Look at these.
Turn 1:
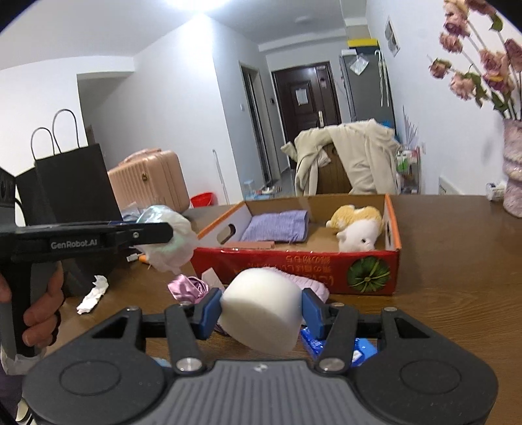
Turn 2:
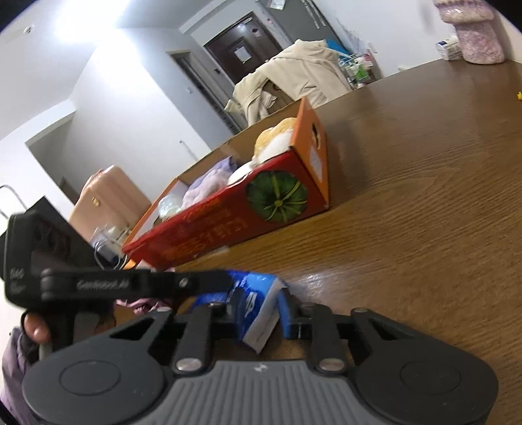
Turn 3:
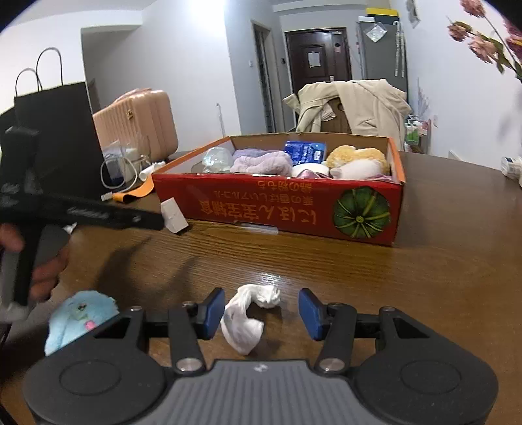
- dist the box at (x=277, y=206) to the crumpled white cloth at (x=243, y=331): 149 mm
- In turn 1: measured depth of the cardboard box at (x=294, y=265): 321 mm
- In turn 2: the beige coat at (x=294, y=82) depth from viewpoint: 888 mm
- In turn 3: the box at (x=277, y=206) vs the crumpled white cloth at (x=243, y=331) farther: The box
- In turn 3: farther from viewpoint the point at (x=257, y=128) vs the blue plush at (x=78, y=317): The point at (x=257, y=128)
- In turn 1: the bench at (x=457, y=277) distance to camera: 270 mm
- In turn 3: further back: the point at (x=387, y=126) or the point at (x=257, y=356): The point at (x=387, y=126)
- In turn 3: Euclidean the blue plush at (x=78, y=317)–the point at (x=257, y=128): 3340 mm
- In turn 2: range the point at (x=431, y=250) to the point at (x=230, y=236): 202 mm
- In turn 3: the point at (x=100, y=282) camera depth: 242 mm
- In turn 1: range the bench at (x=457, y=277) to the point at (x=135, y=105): 3971 mm
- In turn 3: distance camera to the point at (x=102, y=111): 564 mm
